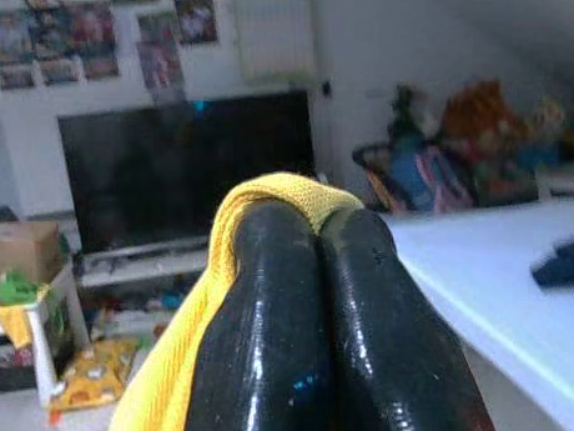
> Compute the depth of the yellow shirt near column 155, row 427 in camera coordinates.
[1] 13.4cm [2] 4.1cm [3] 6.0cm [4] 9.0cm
[4] 9.0cm
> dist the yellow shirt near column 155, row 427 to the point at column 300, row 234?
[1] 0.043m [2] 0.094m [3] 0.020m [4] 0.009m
[1] 0.043m
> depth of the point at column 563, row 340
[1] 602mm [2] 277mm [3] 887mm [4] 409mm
[1] 602mm
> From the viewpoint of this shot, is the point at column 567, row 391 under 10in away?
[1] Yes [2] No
[2] No
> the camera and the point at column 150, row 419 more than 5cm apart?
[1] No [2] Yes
[2] Yes
